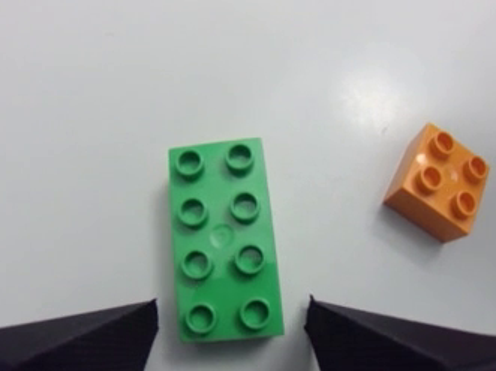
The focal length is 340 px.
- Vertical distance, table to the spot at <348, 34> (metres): 0.000
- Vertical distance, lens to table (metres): 0.122
